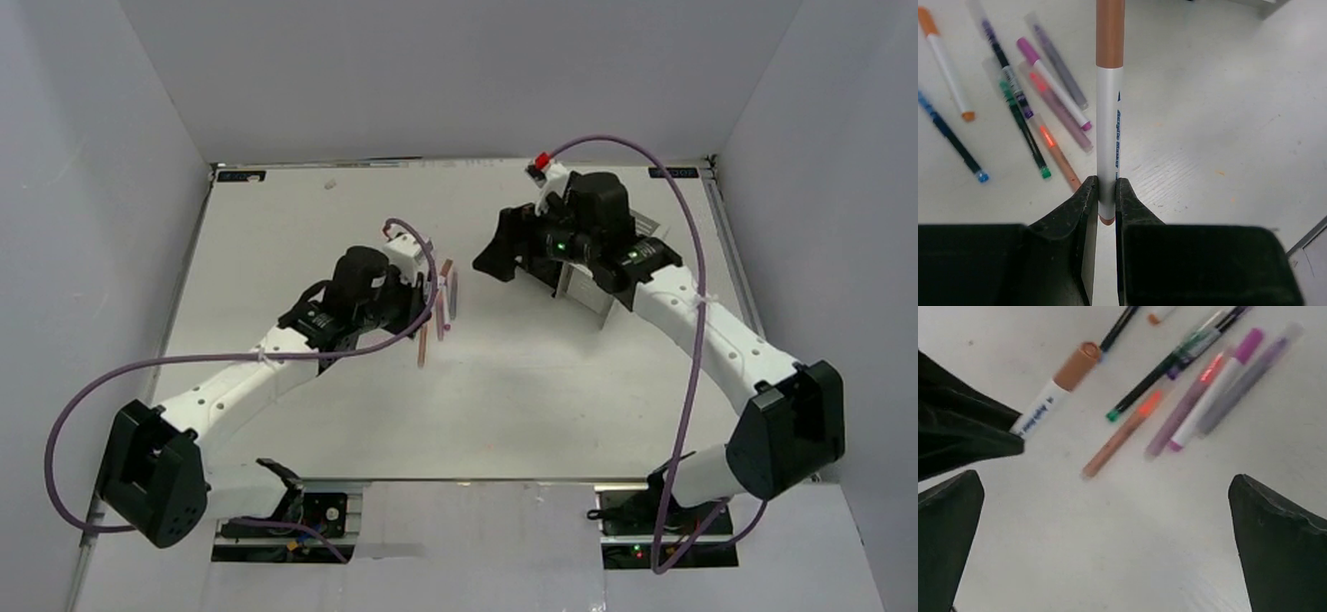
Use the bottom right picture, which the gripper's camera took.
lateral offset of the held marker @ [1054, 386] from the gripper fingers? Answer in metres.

0.030 m left.

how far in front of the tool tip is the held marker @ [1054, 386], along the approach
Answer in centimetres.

8.1 cm.

